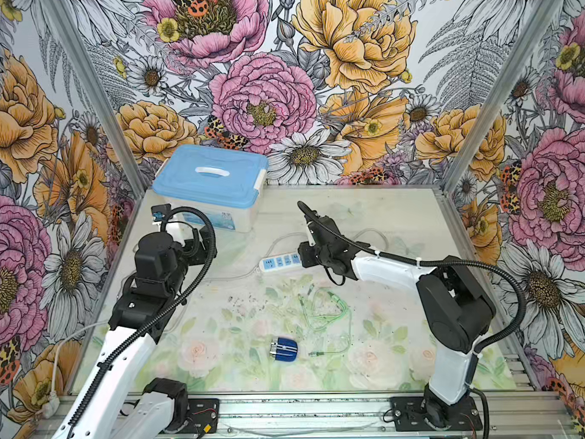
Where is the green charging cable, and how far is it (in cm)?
(349, 311), 92.7 cm
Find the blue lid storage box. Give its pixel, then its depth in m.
(222, 183), 1.010 m
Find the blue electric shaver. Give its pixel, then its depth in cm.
(285, 349), 82.4 cm
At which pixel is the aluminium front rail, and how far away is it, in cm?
(243, 415), 76.9 cm
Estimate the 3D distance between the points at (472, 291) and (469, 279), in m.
0.020
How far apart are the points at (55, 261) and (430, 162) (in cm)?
122.7
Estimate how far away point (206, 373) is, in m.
0.819
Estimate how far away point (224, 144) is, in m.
1.135
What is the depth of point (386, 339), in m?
0.873
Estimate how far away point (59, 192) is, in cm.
81.8
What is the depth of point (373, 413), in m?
0.773
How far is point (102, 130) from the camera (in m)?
1.021
